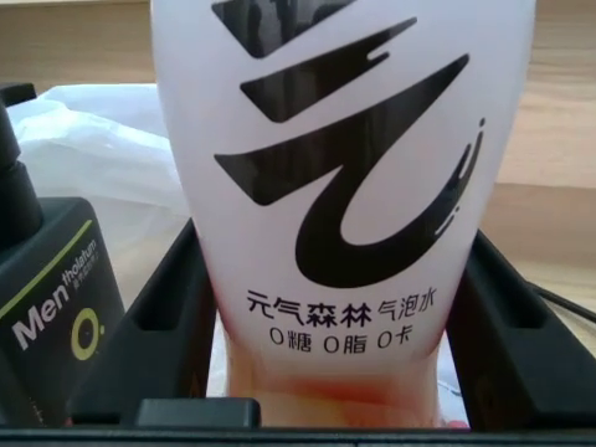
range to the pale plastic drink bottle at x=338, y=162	6 centimeters.
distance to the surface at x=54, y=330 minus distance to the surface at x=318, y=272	4 centimeters.
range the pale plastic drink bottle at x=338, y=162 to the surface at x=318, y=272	2 centimeters.
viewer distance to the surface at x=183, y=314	8 centimeters.
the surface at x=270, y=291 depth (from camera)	7 centimeters.
